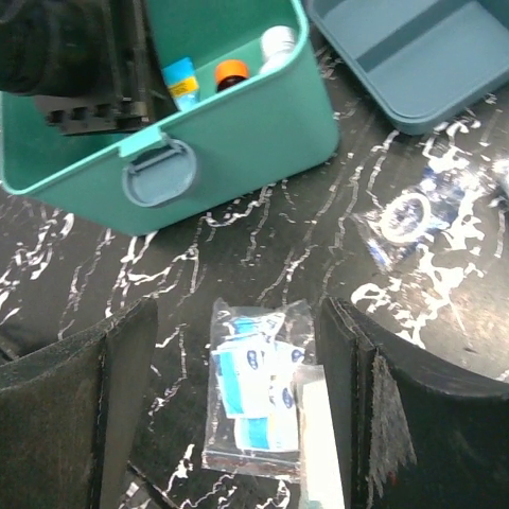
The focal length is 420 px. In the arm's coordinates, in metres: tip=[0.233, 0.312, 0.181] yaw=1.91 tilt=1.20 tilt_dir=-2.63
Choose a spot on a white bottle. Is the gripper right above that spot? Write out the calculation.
White bottle: pixel (277, 41)
Spot straight below the gripper: (335, 340)
Error right in the picture ≈ -0.023 m
Error up in the picture ≈ 0.224 m
Picture right, in the arm's axes = (cos(yaw), sin(yaw)) = (cos(1.91), sin(1.91)) = (-0.333, 0.943)
Picture up, in the arm's axes = (-sin(yaw), cos(yaw)) = (-0.943, -0.333)
Move = error right · picture right + error up · picture up = -0.023 · (-0.333, 0.943) + 0.224 · (-0.943, -0.333) = (-0.204, -0.096) m
Target = tip + move = (0.233, 0.312) + (-0.204, -0.096) = (0.029, 0.216) m
Length of the move = √((-0.204)² + (-0.096)²) = 0.225 m
Lined up (within 0.02 m)? 0.225 ≥ 0.02, so no
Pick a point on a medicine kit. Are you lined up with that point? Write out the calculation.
Medicine kit: pixel (240, 135)
Spot straight below the gripper: (335, 340)
Error right in the picture ≈ -0.033 m
Error up in the picture ≈ 0.118 m
Picture right, in the arm's axes = (cos(yaw), sin(yaw)) = (cos(1.91), sin(1.91)) = (-0.333, 0.943)
Picture up, in the arm's axes = (-sin(yaw), cos(yaw)) = (-0.943, -0.333)
Move = error right · picture right + error up · picture up = -0.033 · (-0.333, 0.943) + 0.118 · (-0.943, -0.333) = (-0.100, -0.070) m
Target = tip + move = (0.233, 0.312) + (-0.100, -0.070) = (0.133, 0.242) m
Length of the move = √((-0.100)² + (-0.070)²) = 0.122 m
Lined up (within 0.02 m)? 0.122 ≥ 0.02, so no
